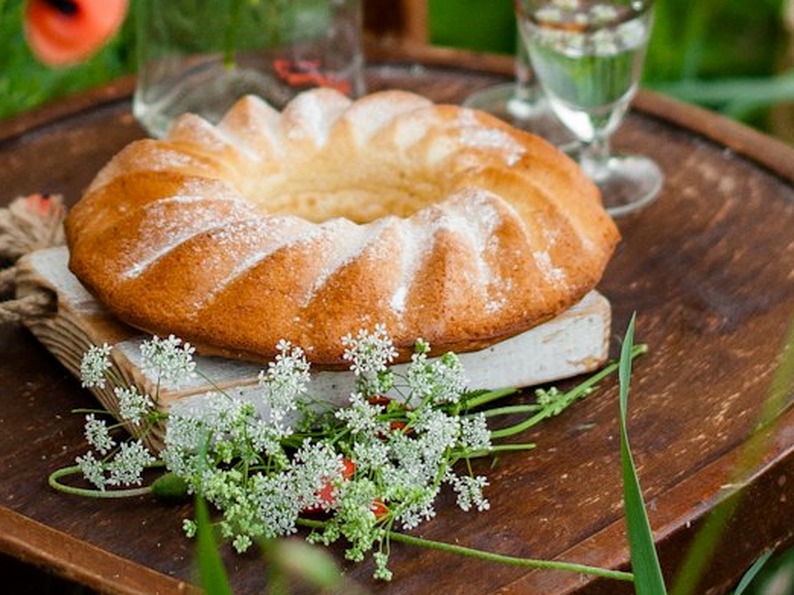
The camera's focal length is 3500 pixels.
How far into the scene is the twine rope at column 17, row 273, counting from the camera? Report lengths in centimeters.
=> 123.6 cm.
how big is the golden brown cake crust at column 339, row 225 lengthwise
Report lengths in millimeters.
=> 185 mm.
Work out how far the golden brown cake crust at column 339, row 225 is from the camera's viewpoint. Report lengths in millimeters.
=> 1180 mm.
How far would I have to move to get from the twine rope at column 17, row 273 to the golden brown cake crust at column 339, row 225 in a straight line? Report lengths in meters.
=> 0.128 m.
